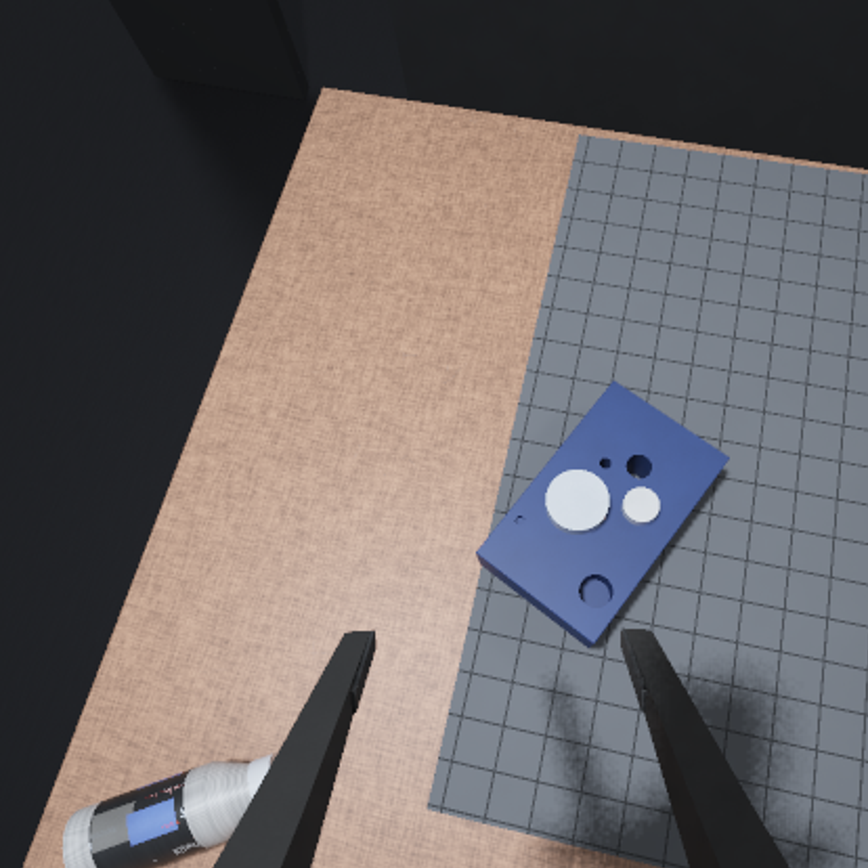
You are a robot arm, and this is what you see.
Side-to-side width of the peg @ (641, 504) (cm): 2
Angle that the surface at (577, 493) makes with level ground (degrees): 0
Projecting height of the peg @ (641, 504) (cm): 1
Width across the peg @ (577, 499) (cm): 4
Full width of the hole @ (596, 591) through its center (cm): 2
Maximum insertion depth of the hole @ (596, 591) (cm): 2
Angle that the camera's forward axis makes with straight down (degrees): 23
